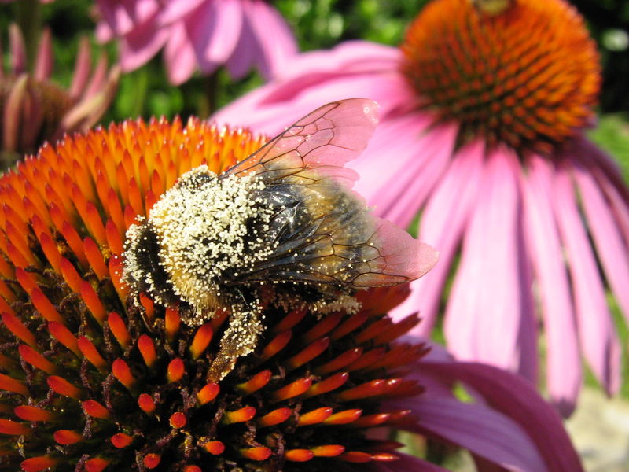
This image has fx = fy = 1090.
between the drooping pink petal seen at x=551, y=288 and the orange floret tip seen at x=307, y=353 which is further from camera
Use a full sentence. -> Of the drooping pink petal seen at x=551, y=288 and the orange floret tip seen at x=307, y=353, the camera is farther from the drooping pink petal.
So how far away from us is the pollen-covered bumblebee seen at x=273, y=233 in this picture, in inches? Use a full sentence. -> The depth of the pollen-covered bumblebee seen at x=273, y=233 is 2.8 in.
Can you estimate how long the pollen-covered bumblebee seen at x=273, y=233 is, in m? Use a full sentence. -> At its longest, the pollen-covered bumblebee seen at x=273, y=233 measures roughly 0.016 m.
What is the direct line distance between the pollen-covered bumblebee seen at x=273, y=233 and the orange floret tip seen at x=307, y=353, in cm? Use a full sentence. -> The pollen-covered bumblebee seen at x=273, y=233 and the orange floret tip seen at x=307, y=353 are 1.1 cm apart.
